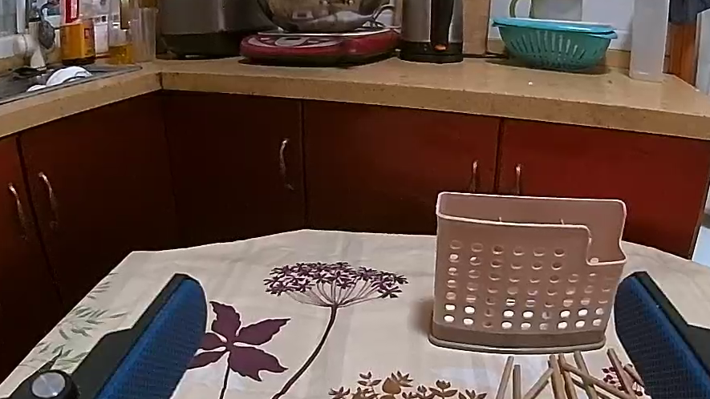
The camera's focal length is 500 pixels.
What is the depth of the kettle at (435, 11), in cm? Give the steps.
True span ≈ 13.8 cm
Edges: (402, 11), (462, 11)
Span in the image = 462 − 402 = 60 px
Depth = focal length × true span / span in the image = 500 × 13.8 / 60 = 115.0 cm
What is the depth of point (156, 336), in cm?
8.5
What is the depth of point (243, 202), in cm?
99.3
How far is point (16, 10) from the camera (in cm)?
102.4
